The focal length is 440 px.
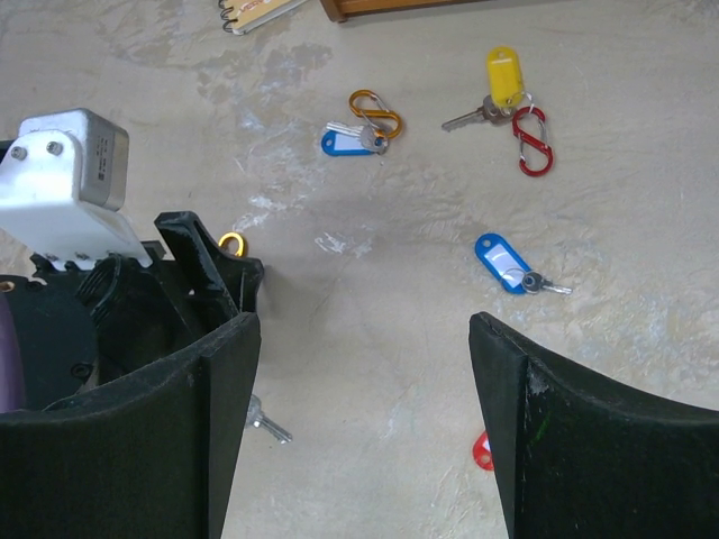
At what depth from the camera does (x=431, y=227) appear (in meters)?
0.321

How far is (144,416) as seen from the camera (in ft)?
0.242

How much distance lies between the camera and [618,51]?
1.002 ft

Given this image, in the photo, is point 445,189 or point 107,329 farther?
point 445,189

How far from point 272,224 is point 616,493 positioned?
32.0cm

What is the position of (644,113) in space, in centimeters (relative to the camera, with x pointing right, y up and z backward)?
(18.8, 11.0, -29.6)

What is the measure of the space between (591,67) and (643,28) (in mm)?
42

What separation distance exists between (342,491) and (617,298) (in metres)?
0.228

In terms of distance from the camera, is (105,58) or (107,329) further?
(105,58)

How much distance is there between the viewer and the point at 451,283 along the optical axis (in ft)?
1.024

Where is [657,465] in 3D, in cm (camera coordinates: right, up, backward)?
(3.6, -2.4, -5.4)

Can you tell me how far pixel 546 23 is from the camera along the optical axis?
32.1 cm

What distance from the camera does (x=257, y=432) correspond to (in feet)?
1.090

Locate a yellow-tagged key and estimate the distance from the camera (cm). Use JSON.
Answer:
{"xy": [503, 76], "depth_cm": 32.1}

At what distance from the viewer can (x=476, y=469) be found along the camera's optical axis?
29.0 centimetres

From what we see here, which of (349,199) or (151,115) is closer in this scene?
(349,199)

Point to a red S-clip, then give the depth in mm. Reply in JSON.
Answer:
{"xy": [531, 140], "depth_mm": 307}

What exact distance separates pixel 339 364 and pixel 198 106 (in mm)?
261

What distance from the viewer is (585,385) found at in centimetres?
8.5
